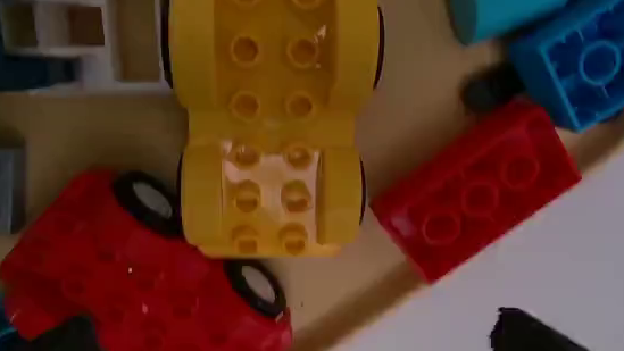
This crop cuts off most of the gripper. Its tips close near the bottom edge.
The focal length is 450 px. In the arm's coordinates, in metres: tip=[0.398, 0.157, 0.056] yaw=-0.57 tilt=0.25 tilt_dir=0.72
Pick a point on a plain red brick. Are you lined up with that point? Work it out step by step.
Plain red brick: at (481, 191)
Where the gripper would land: (287, 251)
Error right in the picture ≈ 0.069 m
Error up in the picture ≈ 0.015 m
Picture right, in the arm's axes = (cos(yaw), sin(yaw)) = (cos(-0.57), sin(-0.57)) = (0.842, -0.540)
Picture up, in the arm's axes = (-sin(yaw), cos(yaw)) = (0.540, 0.842)
Move = error right × picture right + error up × picture up = 0.069 × (0.842, -0.540) + 0.015 × (0.540, 0.842) = (0.066, -0.025) m
Target = tip + move = (0.398, 0.157) + (0.066, -0.025) = (0.464, 0.132) m
Distance to move = √(0.066² + (-0.025)²) = 0.071 m
Lined up (within 0.02 m)? 0.071 ≥ 0.02, so no
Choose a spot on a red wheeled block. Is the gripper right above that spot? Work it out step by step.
Red wheeled block: at (150, 295)
Where the gripper would land: (287, 251)
Error right in the picture ≈ -0.046 m
Error up in the picture ≈ -0.016 m
Picture right, in the arm's axes = (cos(yaw), sin(yaw)) = (cos(-0.57), sin(-0.57)) = (0.842, -0.540)
Picture up, in the arm's axes = (-sin(yaw), cos(yaw)) = (0.540, 0.842)
Move = error right × picture right + error up × picture up = -0.046 × (0.842, -0.540) + (-0.016) × (0.540, 0.842) = (-0.047, 0.011) m
Target = tip + move = (0.398, 0.157) + (-0.047, 0.011) = (0.351, 0.168) m
Distance to move = √((-0.047)² + 0.011²) = 0.048 m
Lined up (within 0.02 m)? 0.048 ≥ 0.02, so no
